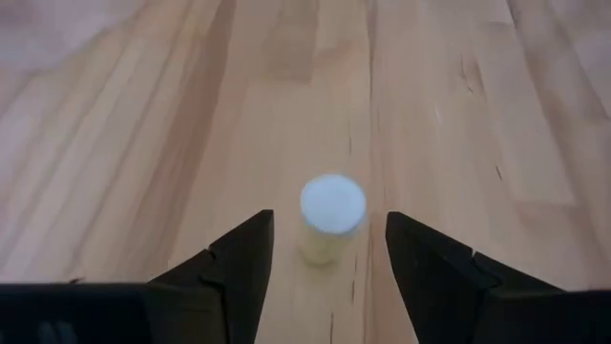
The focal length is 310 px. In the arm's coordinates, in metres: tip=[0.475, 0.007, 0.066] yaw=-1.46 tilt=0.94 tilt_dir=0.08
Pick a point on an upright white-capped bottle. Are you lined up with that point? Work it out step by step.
Upright white-capped bottle: pixel (333, 216)
Spot straight below the gripper: (333, 240)
Gap right in the picture ≈ 0.001 m
Gap up in the picture ≈ 0.009 m
Picture right, in the arm's axes = (cos(yaw), sin(yaw)) = (cos(-1.46), sin(-1.46)) = (0.111, -0.994)
Picture up, in the arm's axes = (-sin(yaw), cos(yaw)) = (0.994, 0.111)
Move = gap right · picture right + gap up · picture up = 0.001 · (0.111, -0.994) + 0.009 · (0.994, 0.111) = (0.009, 0.000) m
Goal = tip + move = (0.475, 0.007) + (0.009, 0.000) = (0.484, 0.007) m
Length of the move = √(0.009² + 0.000²) = 0.009 m
Lined up (within 0.02 m)? 0.009 < 0.02, so yes
